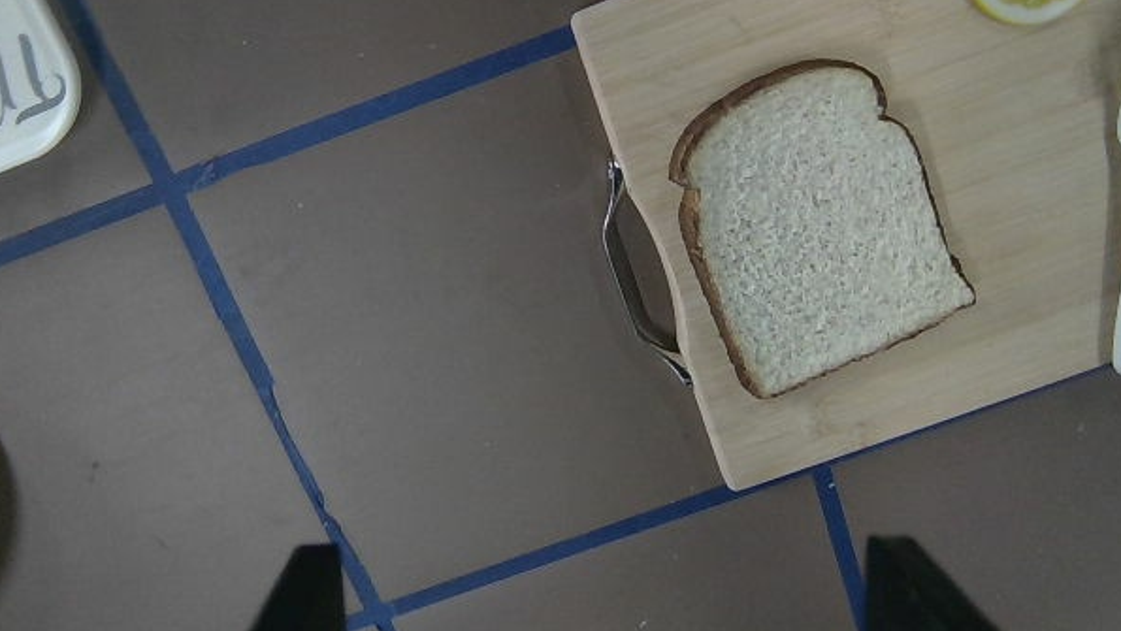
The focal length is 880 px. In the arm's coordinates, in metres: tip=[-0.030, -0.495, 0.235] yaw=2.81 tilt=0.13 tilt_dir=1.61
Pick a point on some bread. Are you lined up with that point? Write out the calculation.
Bread: pixel (824, 264)
Where the gripper would land: (536, 253)
Offset right in the picture ≈ 0.123 m
Offset up in the picture ≈ -0.003 m
Picture right, in the arm's axes = (cos(yaw), sin(yaw)) = (cos(2.81), sin(2.81)) = (-0.946, 0.326)
Picture up, in the arm's axes = (-sin(yaw), cos(yaw)) = (-0.326, -0.946)
Move = offset right * picture right + offset up * picture up = 0.123 * (-0.946, 0.326) + (-0.003) * (-0.326, -0.946) = (-0.115, 0.043) m
Target = tip + move = (-0.030, -0.495) + (-0.115, 0.043) = (-0.145, -0.452) m
Distance to move = sqrt((-0.115)^2 + 0.043^2) = 0.123 m
Lined up (within 0.02 m)? 0.123 >= 0.02, so no
